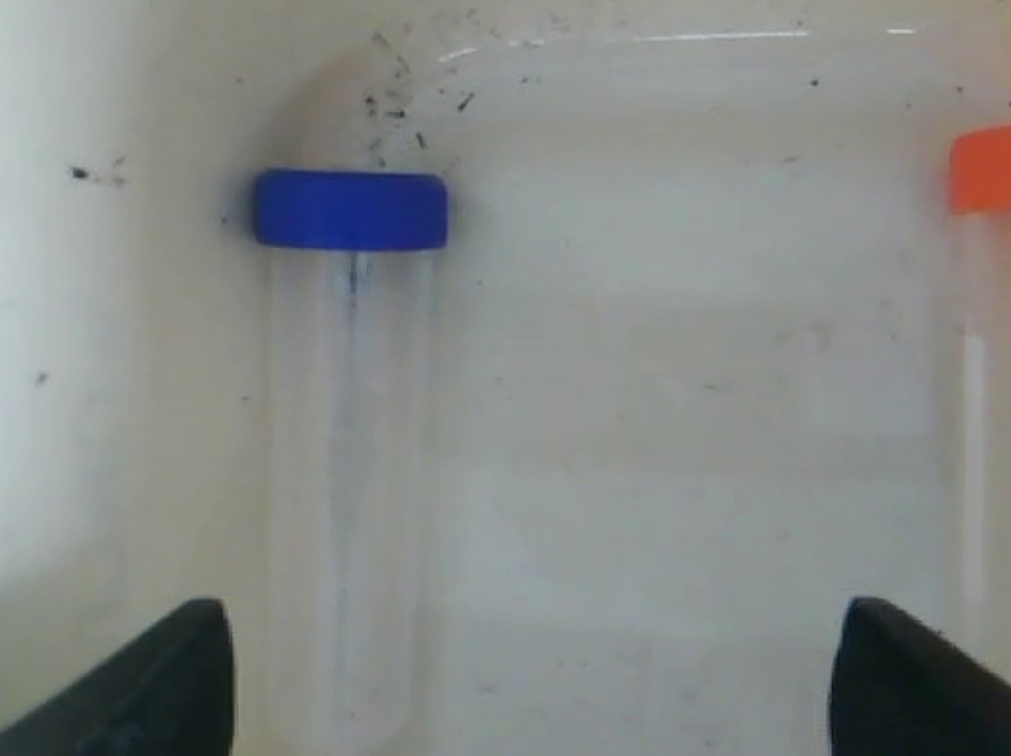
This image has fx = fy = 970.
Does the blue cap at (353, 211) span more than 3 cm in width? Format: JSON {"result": false}
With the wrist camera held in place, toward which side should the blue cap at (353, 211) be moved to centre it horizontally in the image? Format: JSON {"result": "right"}
